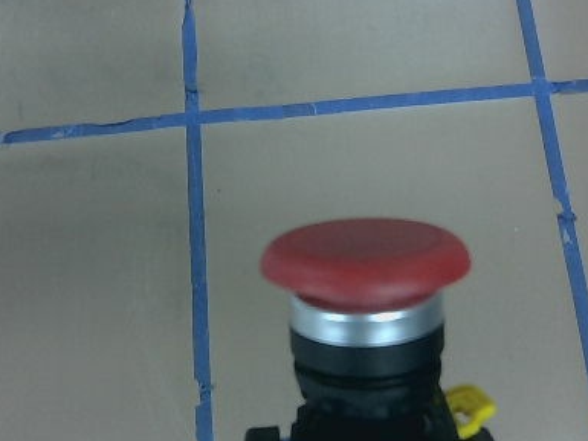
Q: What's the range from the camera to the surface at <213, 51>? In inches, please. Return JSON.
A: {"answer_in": 19.7}
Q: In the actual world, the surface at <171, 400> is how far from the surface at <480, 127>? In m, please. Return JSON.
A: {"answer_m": 0.267}
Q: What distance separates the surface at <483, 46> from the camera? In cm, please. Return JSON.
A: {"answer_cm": 49.0}
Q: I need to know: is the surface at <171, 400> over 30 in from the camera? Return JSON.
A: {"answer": false}
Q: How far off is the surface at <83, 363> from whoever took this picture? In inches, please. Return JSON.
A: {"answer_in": 17.5}
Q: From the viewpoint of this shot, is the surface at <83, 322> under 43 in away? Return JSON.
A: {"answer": true}
